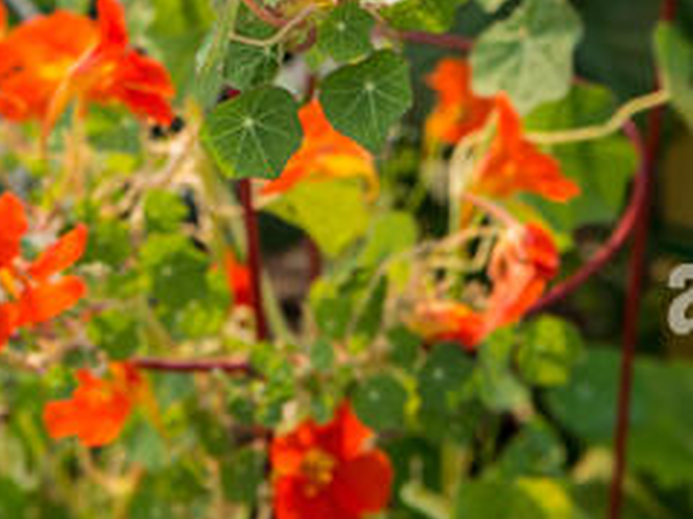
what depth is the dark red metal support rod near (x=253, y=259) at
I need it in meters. 0.653 meters
